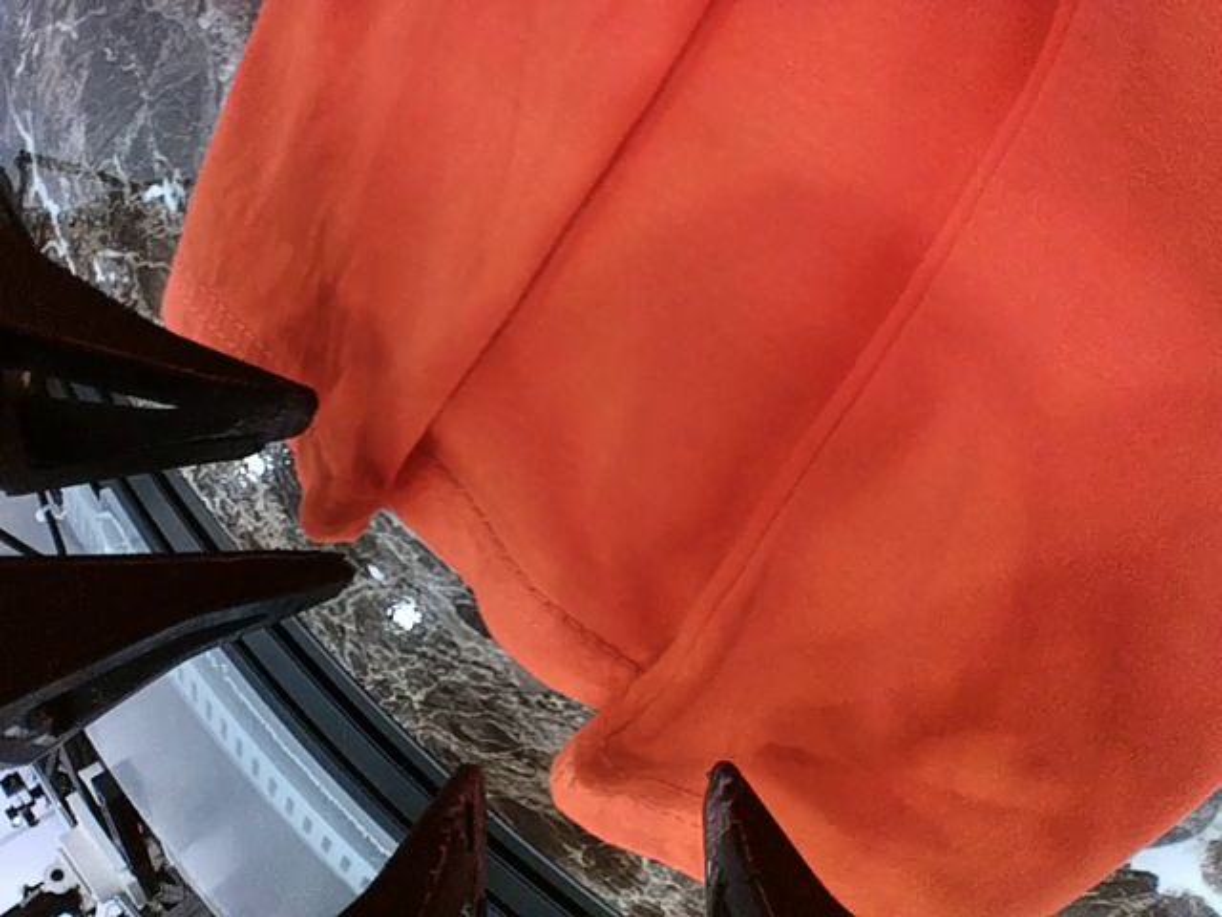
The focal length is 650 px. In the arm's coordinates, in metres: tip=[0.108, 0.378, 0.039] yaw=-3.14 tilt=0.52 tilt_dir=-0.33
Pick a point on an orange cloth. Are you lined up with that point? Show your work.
Orange cloth: at (774, 335)
Where the gripper would land: (625, 754)
Error right in the picture ≈ 0.015 m
Error up in the picture ≈ 0.068 m
Picture right, in the arm's axes = (cos(yaw), sin(yaw)) = (cos(-3.14), sin(-3.14)) = (-1.000, -0.002)
Picture up, in the arm's axes = (-sin(yaw), cos(yaw)) = (0.002, -1.000)
Move = error right * picture right + error up * picture up = 0.015 * (-1.000, -0.002) + 0.068 * (0.002, -1.000) = (-0.015, -0.068) m
New position = tip + move = (0.108, 0.378) + (-0.015, -0.068) = (0.093, 0.310) m
Length of the move = sqrt((-0.015)^2 + (-0.068)^2) = 0.070 m
Lined up (within 0.02 m)? 0.070 >= 0.02, so no
